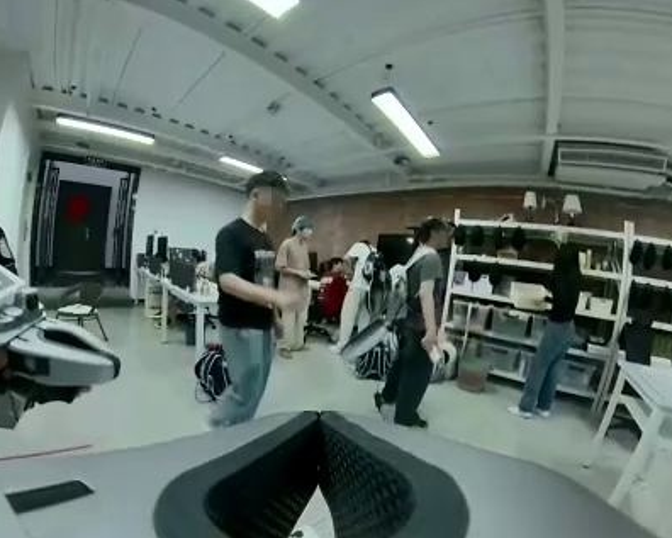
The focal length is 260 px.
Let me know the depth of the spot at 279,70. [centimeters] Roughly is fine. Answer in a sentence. The spot at 279,70 lies at roughly 200 cm from the camera.
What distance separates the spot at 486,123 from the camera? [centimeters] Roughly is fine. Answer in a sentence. The spot at 486,123 is at a depth of 261 cm.
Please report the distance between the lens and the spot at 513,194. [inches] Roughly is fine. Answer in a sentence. The spot at 513,194 is at a depth of 133 in.
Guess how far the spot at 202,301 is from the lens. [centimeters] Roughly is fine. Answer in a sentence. The distance from the camera to the spot at 202,301 is 206 cm.
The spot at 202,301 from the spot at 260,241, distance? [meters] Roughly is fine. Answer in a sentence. As the crow flies, the spot at 202,301 to the spot at 260,241 is 1.22 m.
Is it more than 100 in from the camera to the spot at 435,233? nope
